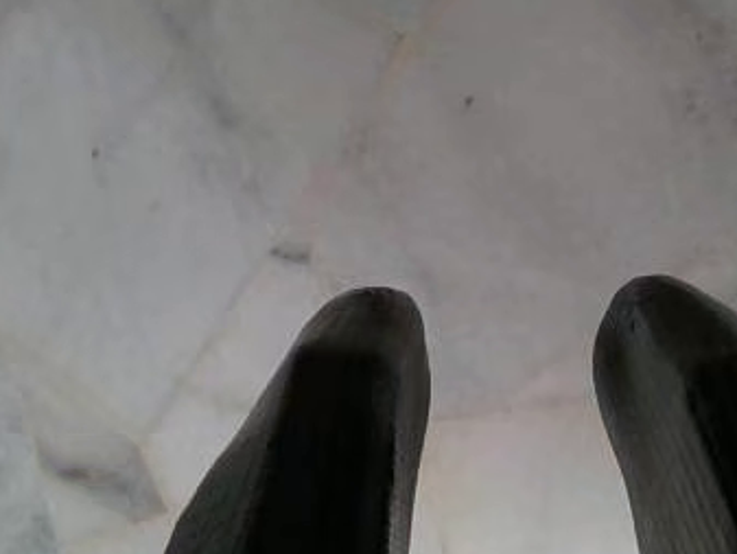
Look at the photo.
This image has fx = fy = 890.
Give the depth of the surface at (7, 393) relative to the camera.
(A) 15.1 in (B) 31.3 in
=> B
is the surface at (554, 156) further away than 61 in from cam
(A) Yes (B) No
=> B
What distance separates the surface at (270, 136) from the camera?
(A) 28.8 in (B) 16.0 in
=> A
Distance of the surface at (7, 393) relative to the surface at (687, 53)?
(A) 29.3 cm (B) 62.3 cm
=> B
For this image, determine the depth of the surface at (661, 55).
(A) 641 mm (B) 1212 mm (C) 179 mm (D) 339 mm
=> A
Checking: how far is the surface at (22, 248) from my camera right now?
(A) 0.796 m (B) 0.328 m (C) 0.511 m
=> A
